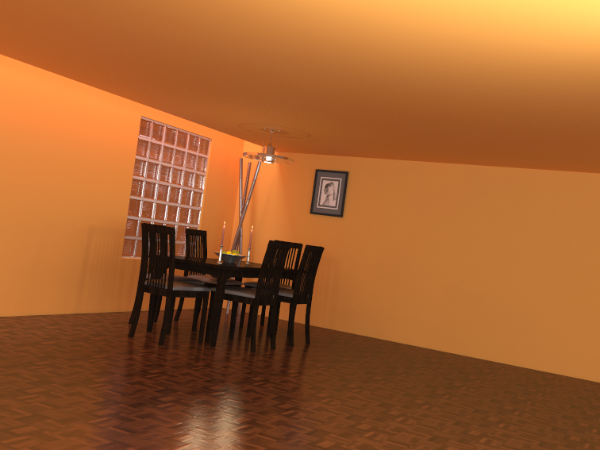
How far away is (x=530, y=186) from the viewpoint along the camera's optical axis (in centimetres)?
617

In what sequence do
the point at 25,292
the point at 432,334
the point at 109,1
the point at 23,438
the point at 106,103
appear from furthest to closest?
the point at 432,334 > the point at 106,103 > the point at 25,292 > the point at 109,1 > the point at 23,438

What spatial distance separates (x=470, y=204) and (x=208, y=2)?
414 centimetres

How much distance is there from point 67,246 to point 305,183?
2594mm

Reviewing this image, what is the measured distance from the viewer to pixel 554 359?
596cm

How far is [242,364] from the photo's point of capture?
4.44 metres

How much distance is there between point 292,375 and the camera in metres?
4.33

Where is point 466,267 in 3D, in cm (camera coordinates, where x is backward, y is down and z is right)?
(-637, 39, 150)

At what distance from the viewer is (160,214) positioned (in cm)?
649

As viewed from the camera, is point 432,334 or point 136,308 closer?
point 136,308

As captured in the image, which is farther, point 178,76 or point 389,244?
point 389,244

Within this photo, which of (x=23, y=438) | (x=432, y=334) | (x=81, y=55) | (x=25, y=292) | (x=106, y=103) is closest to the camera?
(x=23, y=438)

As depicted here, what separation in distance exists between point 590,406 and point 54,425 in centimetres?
348

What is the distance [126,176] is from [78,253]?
81cm

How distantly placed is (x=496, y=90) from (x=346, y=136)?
2258 mm

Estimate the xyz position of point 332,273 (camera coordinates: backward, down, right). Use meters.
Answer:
(-6.97, 0.48, 0.33)

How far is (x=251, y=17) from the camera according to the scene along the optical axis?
2.91m

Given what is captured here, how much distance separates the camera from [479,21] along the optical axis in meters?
2.60

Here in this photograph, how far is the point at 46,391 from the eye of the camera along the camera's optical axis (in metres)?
3.15

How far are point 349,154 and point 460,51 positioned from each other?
382cm

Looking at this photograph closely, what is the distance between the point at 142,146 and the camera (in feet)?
20.2

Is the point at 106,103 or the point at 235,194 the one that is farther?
the point at 235,194

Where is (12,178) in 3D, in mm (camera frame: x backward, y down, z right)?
(-4973, -327, -2044)
